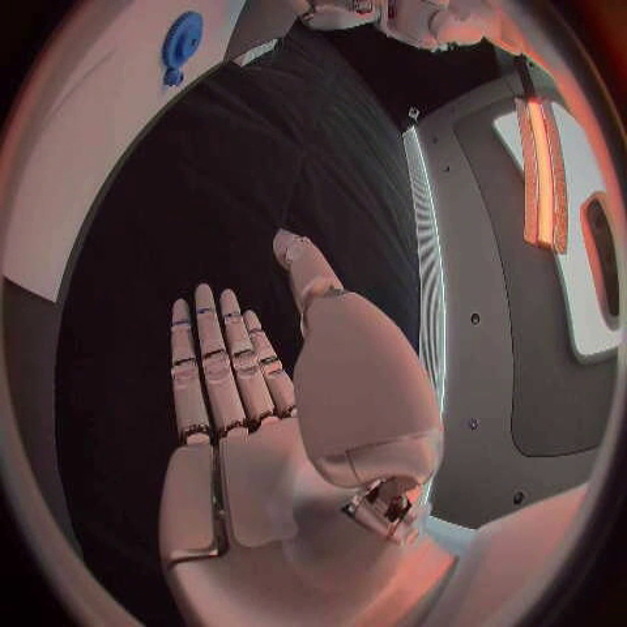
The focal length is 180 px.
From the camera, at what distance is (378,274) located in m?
1.06

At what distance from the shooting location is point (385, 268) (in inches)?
44.36

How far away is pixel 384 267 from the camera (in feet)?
3.66

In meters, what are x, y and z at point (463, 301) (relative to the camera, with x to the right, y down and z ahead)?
(1.382, -0.084, 1.238)

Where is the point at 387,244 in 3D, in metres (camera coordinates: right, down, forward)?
(0.559, -0.391, 1.166)

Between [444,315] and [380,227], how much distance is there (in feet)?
3.08

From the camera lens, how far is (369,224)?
3.406 ft

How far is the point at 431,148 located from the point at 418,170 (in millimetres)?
334

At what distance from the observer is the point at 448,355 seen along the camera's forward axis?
128.6cm

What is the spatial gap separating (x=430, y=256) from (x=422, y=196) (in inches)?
25.21

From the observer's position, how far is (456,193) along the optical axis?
1306mm

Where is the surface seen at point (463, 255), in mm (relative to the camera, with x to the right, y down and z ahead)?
(1445, -433, 1260)

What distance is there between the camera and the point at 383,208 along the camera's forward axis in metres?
1.18

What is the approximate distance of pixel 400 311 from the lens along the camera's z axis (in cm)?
122.2

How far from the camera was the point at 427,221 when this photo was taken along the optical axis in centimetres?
155.9
